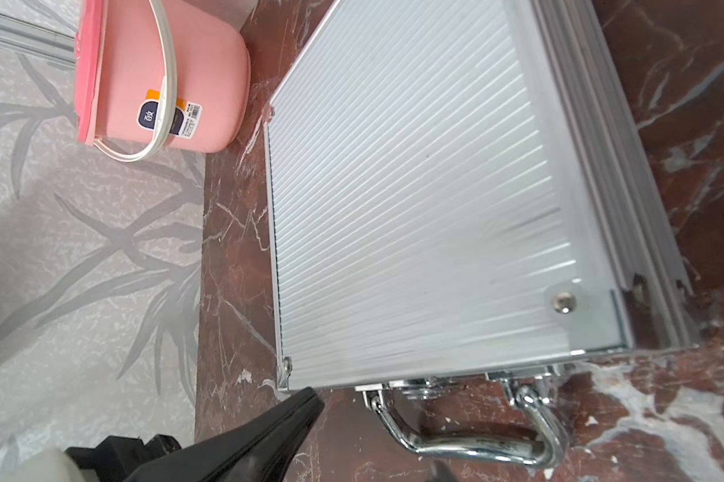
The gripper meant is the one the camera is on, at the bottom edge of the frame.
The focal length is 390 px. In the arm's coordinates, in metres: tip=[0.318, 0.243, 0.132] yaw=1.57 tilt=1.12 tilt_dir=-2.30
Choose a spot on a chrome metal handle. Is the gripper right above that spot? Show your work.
Chrome metal handle: pixel (540, 452)
Spot straight below the gripper: (589, 420)
Offset right in the picture ≈ -0.018 m
Offset up in the picture ≈ -0.015 m
Picture right, in the arm's axes = (cos(yaw), sin(yaw)) = (cos(1.57), sin(1.57)) = (0.001, 1.000)
Picture up, in the arm's axes = (-sin(yaw), cos(yaw)) = (-1.000, 0.001)
Move = offset right × picture right + offset up × picture up = -0.018 × (0.001, 1.000) + (-0.015) × (-1.000, 0.001) = (0.015, -0.018) m
New position = tip + move = (0.318, 0.243) + (0.015, -0.018) = (0.333, 0.225) m
Distance to move = √(0.015² + (-0.018)²) = 0.023 m
Lined up (within 0.02 m)? 0.023 ≥ 0.02, so no
